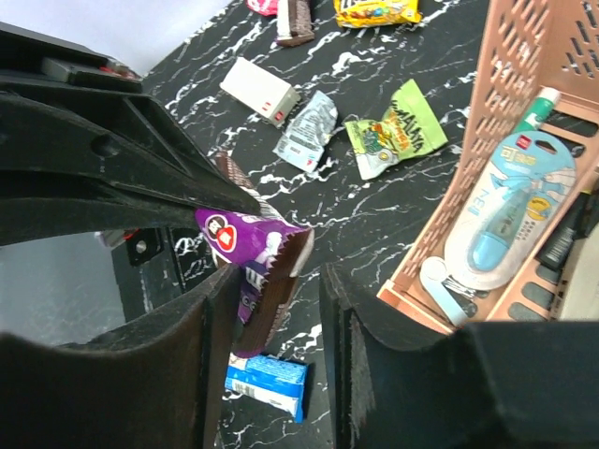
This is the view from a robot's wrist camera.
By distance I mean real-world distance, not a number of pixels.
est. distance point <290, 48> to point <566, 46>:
36.5 centimeters
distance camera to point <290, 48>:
55.4 centimeters
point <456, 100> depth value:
42.6 centimeters
